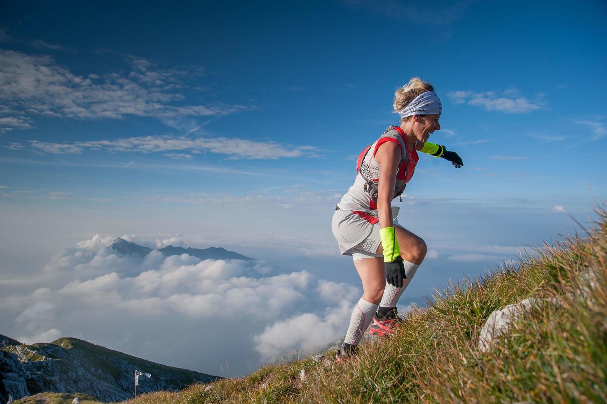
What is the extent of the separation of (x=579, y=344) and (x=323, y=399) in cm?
237

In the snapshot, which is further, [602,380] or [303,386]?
[303,386]

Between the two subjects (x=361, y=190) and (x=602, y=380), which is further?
(x=361, y=190)

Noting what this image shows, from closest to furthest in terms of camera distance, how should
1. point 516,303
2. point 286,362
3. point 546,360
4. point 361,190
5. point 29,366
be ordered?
point 546,360 < point 516,303 < point 361,190 < point 286,362 < point 29,366

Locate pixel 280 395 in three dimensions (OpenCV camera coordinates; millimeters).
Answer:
(-368, 3136, 4785)

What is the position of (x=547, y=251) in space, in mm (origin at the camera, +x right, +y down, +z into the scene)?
(2698, 548, 3252)

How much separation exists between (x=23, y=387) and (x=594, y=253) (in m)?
65.0

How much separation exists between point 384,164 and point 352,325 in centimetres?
256

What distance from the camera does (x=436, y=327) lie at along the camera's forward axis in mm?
3273

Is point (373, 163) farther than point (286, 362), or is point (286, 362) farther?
point (286, 362)

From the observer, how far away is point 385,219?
392cm

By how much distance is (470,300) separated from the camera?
337cm

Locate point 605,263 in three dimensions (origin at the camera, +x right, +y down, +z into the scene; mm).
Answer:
(2020, 412, 1970)

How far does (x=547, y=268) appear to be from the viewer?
2.92 m

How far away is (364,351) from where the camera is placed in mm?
3602

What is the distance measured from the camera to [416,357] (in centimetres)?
311

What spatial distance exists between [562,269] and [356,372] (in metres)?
2.25

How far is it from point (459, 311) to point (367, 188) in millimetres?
2025

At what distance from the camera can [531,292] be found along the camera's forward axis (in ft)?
8.65

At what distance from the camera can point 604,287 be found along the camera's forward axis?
5.69 feet

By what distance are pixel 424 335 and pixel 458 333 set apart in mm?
406

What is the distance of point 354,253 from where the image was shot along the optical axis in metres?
4.63

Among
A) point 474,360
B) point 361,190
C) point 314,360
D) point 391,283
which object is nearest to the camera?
point 474,360
